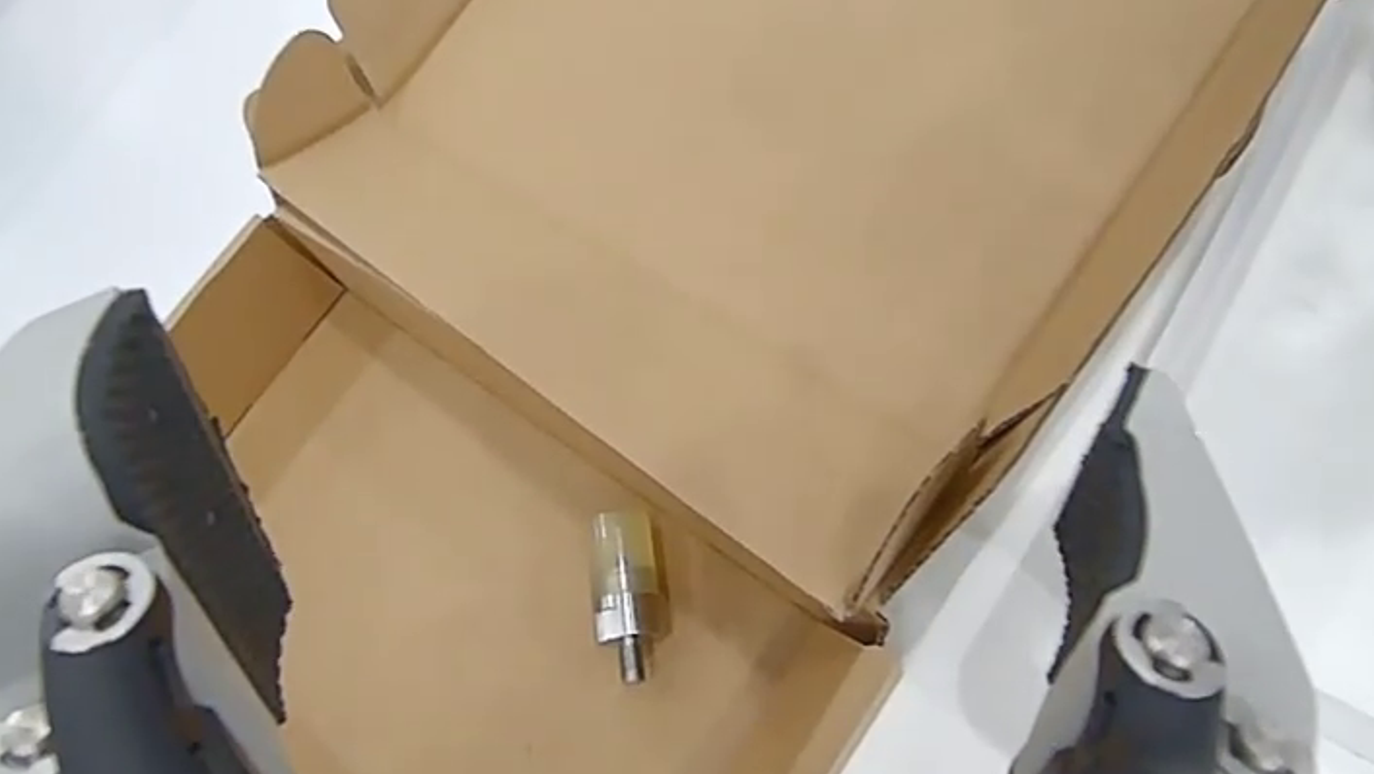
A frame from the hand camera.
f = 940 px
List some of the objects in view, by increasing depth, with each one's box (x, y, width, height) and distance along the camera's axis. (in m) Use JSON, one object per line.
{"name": "black metal part", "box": [76, 290, 216, 430], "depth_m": 0.100}
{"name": "metal cylindrical fitting", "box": [591, 510, 72, 175], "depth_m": 0.333}

